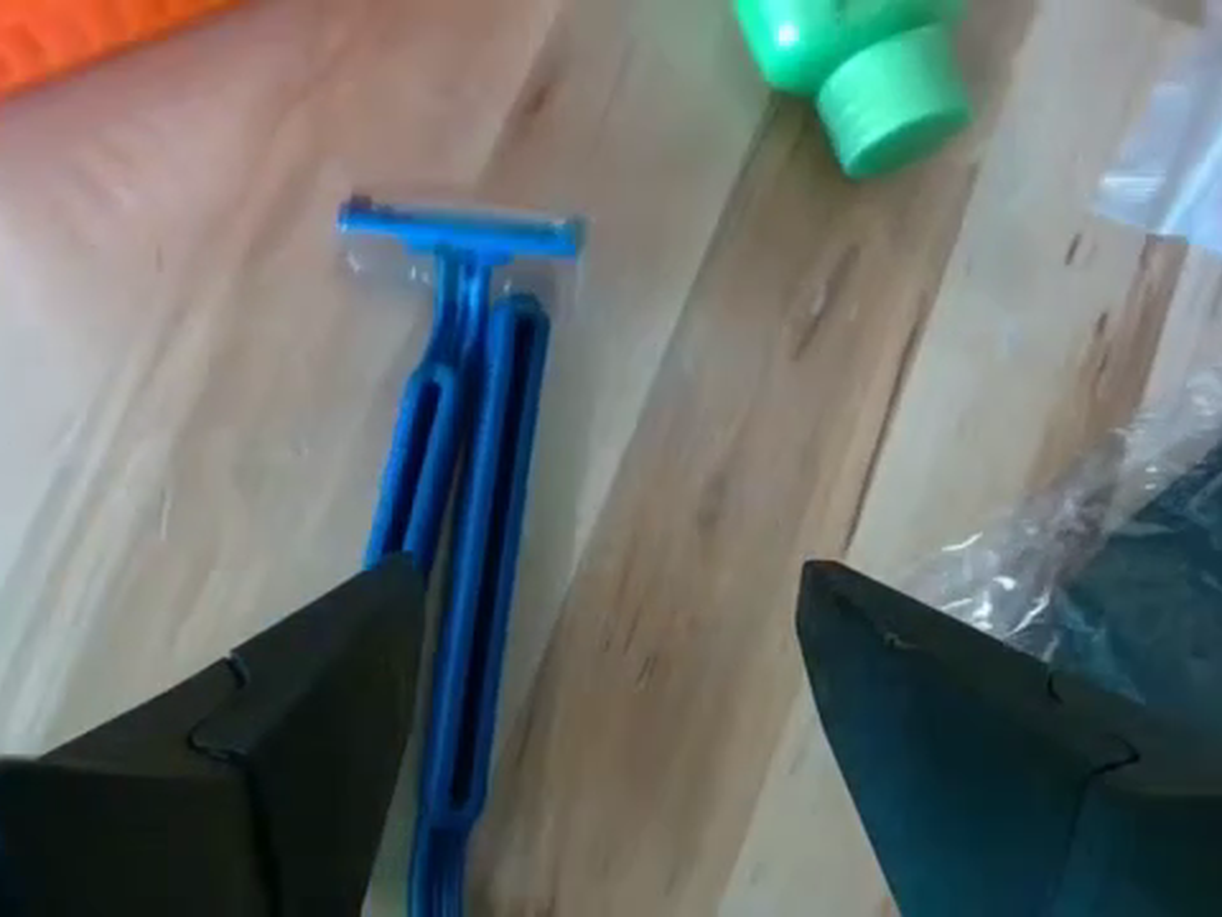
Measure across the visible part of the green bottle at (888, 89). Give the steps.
Actual size ≈ 3.1 cm
Endpoints: (775, 89), (963, 89)
Apparent size = 963 - 775 = 188 px
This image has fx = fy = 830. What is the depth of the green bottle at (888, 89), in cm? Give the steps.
Distance = focal length × actual size / apparent size = 830 × 3.1 / 188 = 13.7 cm
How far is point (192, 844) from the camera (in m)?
0.05
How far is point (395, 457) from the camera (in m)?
0.14
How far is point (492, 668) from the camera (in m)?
0.13
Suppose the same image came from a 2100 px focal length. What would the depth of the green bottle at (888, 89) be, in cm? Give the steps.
Distance = focal length × actual size / apparent size = 2100 × 3.1 / 188 = 34.6 cm
